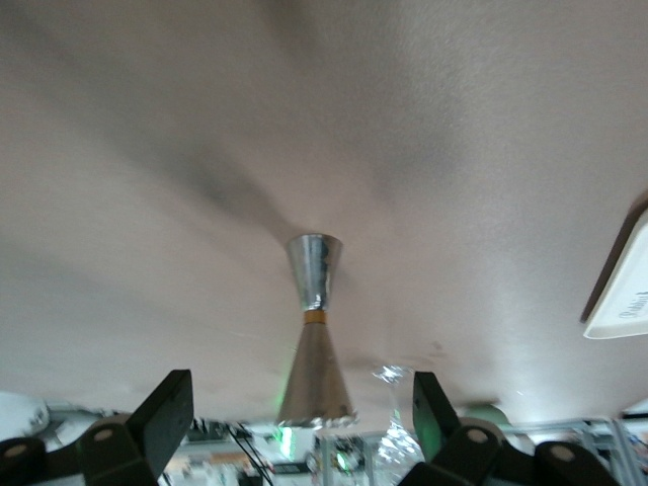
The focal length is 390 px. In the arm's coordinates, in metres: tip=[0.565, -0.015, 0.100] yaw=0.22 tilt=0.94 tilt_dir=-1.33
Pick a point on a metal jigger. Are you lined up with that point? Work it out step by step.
Metal jigger: pixel (316, 397)
Where the gripper would land if lowered straight down: (298, 192)
Offset right in the picture ≈ 0.004 m
Offset up in the picture ≈ -0.059 m
Picture right, in the arm's axes = (cos(yaw), sin(yaw)) = (cos(0.22), sin(0.22)) = (0.976, 0.218)
Picture up, in the arm's axes = (-sin(yaw), cos(yaw)) = (-0.218, 0.976)
Move = offset right * picture right + offset up * picture up = 0.004 * (0.976, 0.218) + (-0.059) * (-0.218, 0.976) = (0.017, -0.057) m
Target = tip + move = (0.565, -0.015) + (0.017, -0.057) = (0.582, -0.072) m
Distance to move = sqrt(0.017^2 + (-0.057)^2) = 0.059 m
Lined up (within 0.02 m)? 0.059 >= 0.02, so no
